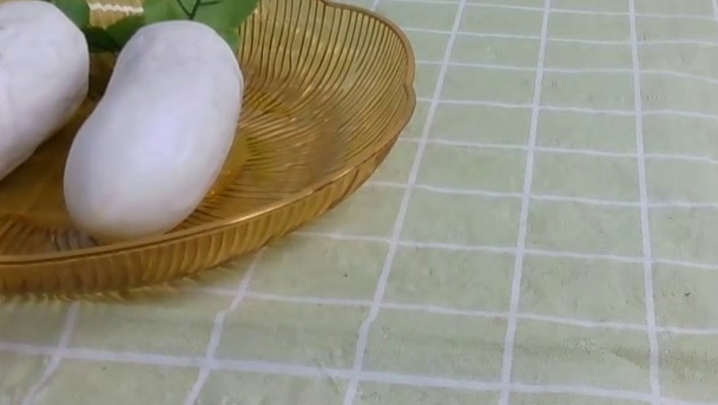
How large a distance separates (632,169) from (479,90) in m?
0.096

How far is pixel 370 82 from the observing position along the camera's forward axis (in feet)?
1.571

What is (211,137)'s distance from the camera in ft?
1.320

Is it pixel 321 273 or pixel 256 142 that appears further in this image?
pixel 256 142

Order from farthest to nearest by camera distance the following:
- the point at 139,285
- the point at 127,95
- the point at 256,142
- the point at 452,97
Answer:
1. the point at 452,97
2. the point at 256,142
3. the point at 127,95
4. the point at 139,285

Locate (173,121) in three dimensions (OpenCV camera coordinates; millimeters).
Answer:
(-65, -29, 392)

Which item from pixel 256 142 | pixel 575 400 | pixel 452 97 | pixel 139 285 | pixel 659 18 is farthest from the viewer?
pixel 659 18

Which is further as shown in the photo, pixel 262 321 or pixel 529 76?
pixel 529 76

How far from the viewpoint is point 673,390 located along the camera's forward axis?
0.331m

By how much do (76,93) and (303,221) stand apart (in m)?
0.133

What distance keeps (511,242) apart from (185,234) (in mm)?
124

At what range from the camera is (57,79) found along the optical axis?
1.458 ft

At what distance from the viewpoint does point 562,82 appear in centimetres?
51.7

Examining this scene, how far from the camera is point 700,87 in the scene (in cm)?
50.8

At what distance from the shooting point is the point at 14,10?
0.459m

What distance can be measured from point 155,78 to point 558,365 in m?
0.181

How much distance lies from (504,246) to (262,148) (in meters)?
0.122

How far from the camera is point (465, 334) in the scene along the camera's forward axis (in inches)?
14.10

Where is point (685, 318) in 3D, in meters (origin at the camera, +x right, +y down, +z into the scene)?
(0.113, 0.040, 0.361)

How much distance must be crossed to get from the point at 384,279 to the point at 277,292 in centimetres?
3.8

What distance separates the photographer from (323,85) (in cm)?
50.0

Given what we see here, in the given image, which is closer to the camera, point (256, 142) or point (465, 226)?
point (465, 226)

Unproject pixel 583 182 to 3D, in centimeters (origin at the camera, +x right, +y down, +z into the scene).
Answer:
(9.3, -0.9, 43.9)
